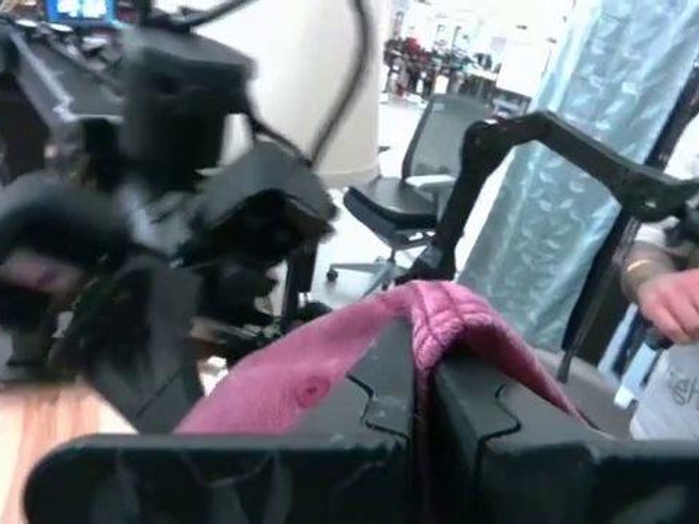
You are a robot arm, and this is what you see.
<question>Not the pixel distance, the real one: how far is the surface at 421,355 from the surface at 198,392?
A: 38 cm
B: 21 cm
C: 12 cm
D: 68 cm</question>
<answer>C</answer>
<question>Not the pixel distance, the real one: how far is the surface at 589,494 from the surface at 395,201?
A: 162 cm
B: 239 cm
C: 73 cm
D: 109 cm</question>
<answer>B</answer>
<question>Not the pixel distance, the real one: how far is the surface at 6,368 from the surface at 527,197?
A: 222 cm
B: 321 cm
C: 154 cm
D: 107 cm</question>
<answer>A</answer>
